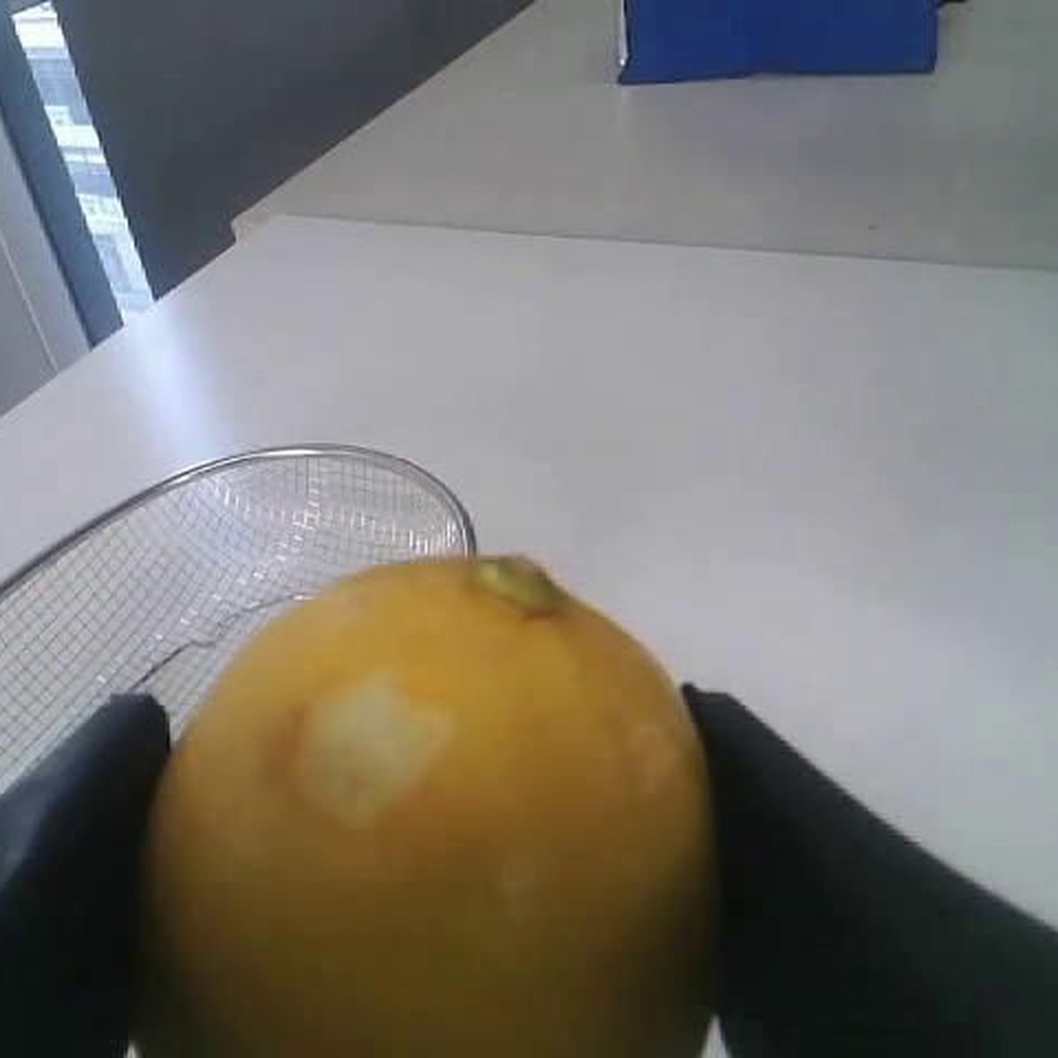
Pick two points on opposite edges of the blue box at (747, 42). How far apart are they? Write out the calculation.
Physical size ≈ 26.6 cm
Endpoints: (618, 42), (937, 42)
Size in the image = 937 - 618 = 319 px
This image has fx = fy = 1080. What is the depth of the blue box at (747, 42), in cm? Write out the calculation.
Distance = focal length * physical size / size in the image = 1080 * 26.6 / 319 = 90.1 cm
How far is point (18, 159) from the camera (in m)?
1.09
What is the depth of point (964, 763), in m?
0.39
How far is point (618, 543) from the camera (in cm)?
51.9
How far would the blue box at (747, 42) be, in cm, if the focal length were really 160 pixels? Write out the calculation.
Distance = focal length * physical size / size in the image = 160 * 26.6 / 319 = 13.3 cm
